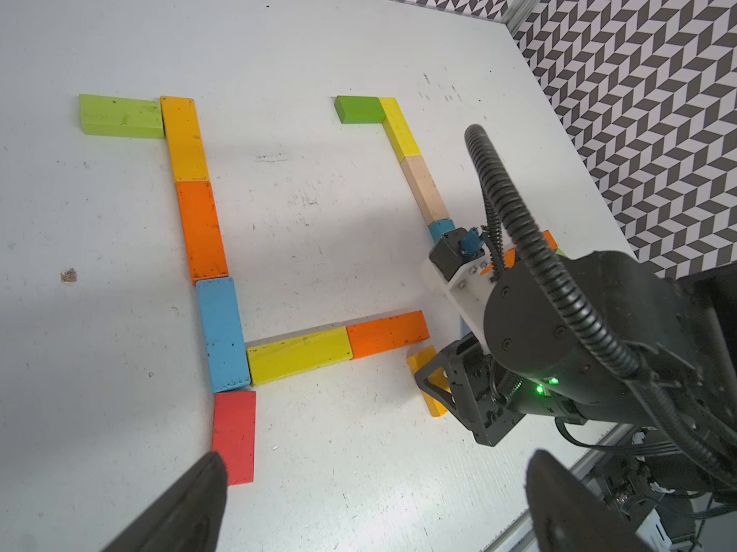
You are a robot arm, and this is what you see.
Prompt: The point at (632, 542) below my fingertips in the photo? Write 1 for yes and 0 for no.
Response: 1.

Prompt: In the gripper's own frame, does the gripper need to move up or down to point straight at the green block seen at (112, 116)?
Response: Up.

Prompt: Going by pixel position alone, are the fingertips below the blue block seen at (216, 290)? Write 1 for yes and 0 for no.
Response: 1.

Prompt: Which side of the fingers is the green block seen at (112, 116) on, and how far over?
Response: 21.8 centimeters to the left.

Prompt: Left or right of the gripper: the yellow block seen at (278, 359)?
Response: Left.

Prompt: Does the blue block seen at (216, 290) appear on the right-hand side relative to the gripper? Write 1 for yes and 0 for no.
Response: 0

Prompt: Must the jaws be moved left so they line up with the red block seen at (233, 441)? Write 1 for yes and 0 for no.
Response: 1

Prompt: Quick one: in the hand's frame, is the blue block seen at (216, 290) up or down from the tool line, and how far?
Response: 6.4 centimeters down.

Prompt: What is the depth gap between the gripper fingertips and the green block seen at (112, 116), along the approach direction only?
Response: Around 26.7 centimeters.

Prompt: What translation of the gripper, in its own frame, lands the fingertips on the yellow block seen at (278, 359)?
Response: 6.7 centimeters to the left, 11.4 centimeters down, 16.3 centimeters forward.

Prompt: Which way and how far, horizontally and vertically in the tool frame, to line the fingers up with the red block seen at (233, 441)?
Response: 9.3 centimeters to the left, 14.1 centimeters down.

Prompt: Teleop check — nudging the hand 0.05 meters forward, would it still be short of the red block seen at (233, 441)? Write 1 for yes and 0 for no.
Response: 1

